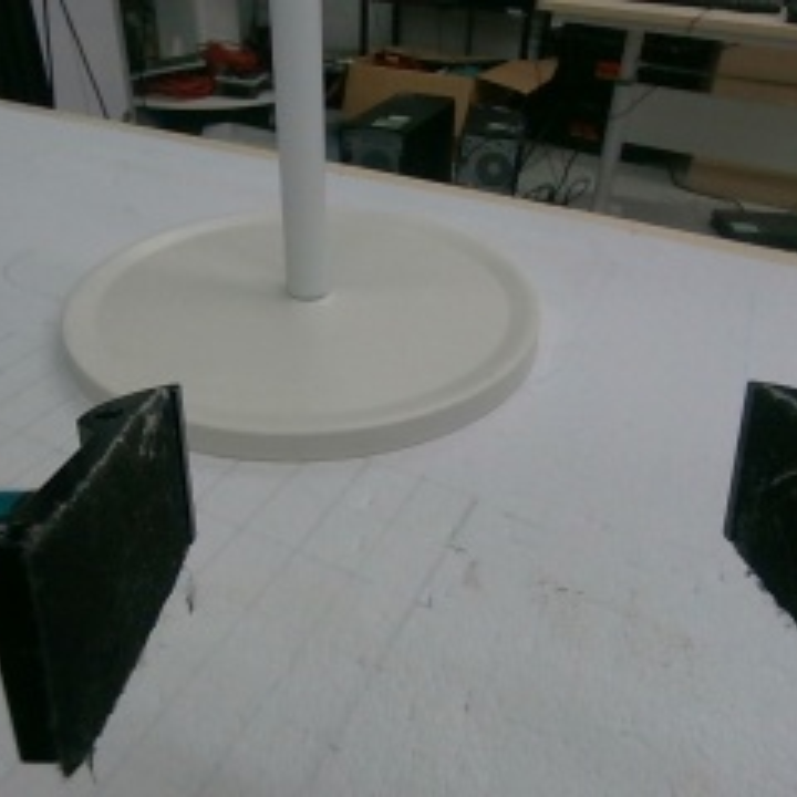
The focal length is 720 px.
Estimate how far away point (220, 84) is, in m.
2.890
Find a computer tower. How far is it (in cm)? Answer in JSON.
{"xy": [489, 141], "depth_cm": 176.1}
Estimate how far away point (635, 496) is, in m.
0.240
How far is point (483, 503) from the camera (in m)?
0.236
